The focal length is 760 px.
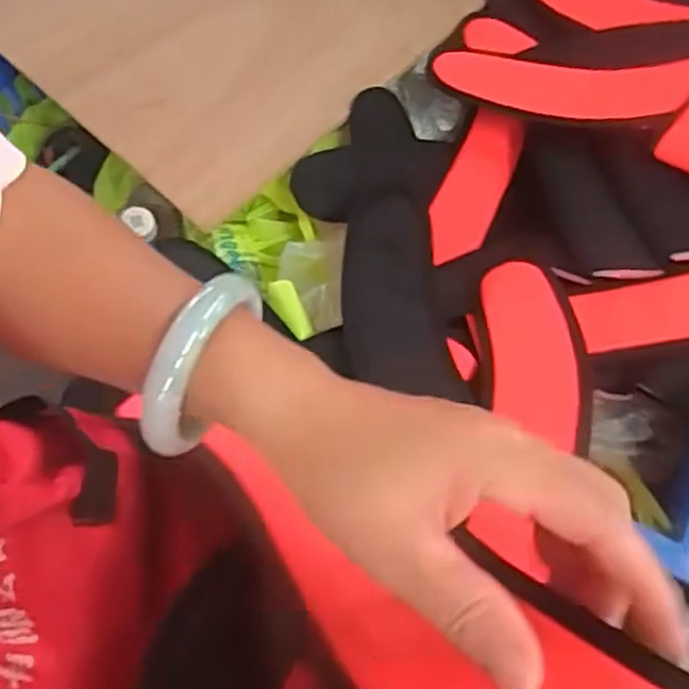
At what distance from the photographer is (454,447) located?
24.7cm

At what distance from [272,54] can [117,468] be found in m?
0.46

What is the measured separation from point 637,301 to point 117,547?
0.45m

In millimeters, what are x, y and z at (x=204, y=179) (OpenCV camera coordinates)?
(-130, -157, 696)

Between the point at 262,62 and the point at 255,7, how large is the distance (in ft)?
0.23

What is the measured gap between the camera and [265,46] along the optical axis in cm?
73.6

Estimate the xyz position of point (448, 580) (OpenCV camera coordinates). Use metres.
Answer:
(0.031, 0.068, 0.235)

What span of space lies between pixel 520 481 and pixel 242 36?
62.5cm

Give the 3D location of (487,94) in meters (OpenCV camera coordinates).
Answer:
(0.143, -0.252, 0.729)

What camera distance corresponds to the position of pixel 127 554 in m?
0.45

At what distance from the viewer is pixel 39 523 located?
1.353ft

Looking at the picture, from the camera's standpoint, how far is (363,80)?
0.72 metres

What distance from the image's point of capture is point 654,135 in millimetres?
702

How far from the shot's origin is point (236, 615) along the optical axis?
405 mm

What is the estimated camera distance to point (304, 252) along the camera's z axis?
0.67 meters

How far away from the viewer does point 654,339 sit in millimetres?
618

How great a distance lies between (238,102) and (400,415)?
0.54m

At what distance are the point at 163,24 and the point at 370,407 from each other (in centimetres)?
60.3
